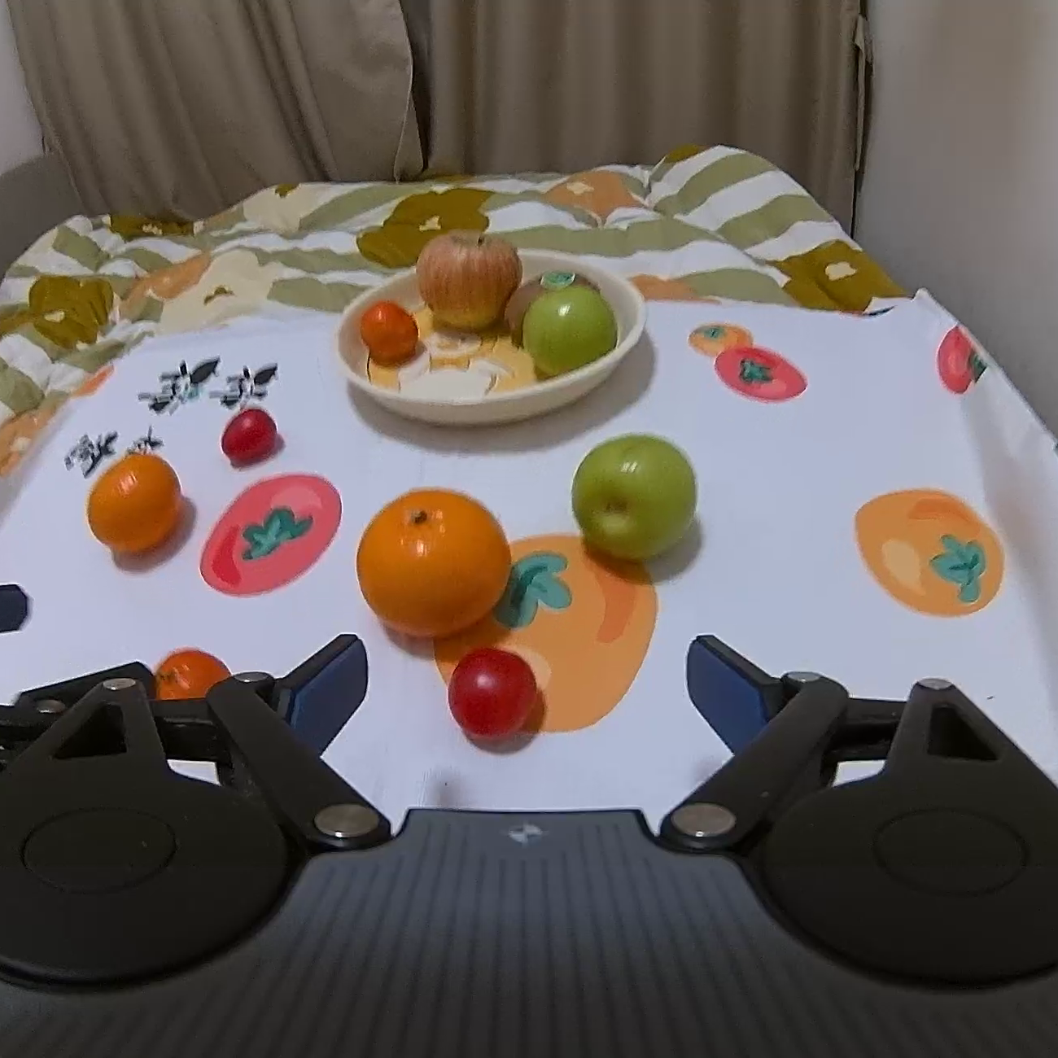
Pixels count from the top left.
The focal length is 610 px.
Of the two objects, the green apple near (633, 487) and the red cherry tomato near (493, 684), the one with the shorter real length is the red cherry tomato.
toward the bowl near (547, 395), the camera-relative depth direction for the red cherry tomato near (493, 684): farther
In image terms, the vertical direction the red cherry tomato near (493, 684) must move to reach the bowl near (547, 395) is up.
